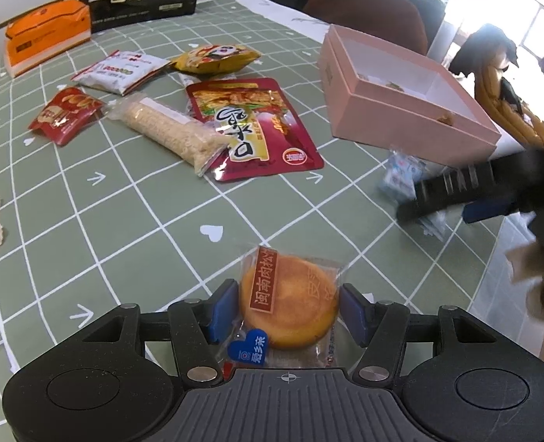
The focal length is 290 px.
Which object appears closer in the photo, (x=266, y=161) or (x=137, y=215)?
(x=137, y=215)

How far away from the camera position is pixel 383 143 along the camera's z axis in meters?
0.273

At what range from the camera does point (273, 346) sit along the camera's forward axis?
0.128 m

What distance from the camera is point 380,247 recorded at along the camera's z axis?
0.670 ft

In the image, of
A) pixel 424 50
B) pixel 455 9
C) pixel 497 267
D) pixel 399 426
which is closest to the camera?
pixel 399 426

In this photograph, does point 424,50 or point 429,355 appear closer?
point 429,355

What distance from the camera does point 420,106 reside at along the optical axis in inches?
9.25

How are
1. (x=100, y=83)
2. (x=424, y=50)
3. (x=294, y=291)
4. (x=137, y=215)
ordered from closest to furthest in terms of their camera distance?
(x=294, y=291), (x=137, y=215), (x=100, y=83), (x=424, y=50)

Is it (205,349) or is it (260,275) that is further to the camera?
(260,275)

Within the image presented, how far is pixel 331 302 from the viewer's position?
0.136m

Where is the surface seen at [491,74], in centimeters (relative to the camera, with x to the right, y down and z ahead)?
(140.6, -95.4, 130.9)

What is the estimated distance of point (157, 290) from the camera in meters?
0.157

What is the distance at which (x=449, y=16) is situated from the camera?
1349 millimetres

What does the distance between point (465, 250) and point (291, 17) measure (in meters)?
0.578

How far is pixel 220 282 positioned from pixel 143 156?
123 mm

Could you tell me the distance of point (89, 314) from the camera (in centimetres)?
13.8

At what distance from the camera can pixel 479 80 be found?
1391 mm

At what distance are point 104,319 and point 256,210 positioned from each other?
136 millimetres

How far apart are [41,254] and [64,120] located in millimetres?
134

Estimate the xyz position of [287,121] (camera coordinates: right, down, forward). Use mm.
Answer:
(13, -91, 255)

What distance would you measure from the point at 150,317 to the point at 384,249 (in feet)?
0.557

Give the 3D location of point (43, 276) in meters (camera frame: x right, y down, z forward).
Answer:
(-0.147, 0.035, 0.142)
